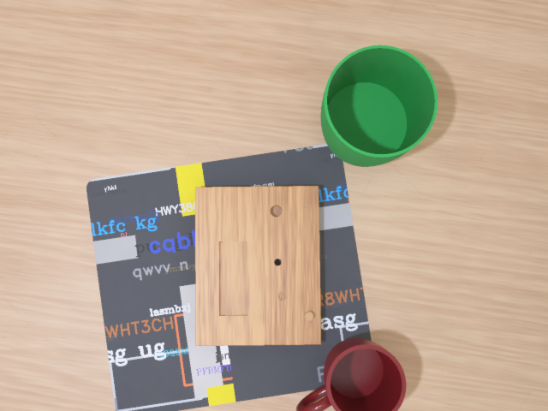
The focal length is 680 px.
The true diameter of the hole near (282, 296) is 0.8 cm.
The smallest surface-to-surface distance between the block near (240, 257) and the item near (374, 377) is 1.2 cm.
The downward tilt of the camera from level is 86 degrees.
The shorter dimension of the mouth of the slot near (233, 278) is 2.9 cm.
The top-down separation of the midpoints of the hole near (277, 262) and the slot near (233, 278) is 4.8 cm.
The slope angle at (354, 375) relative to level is 0 degrees.
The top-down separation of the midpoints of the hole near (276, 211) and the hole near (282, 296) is 8.7 cm.
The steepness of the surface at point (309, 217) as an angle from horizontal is 0 degrees.
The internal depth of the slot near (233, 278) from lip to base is 0.5 cm.
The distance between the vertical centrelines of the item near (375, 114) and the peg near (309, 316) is 20.9 cm.
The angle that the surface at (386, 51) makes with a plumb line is 2 degrees.
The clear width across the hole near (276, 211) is 1.2 cm.
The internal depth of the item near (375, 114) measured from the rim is 10.5 cm.
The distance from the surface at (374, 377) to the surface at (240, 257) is 18.6 cm.
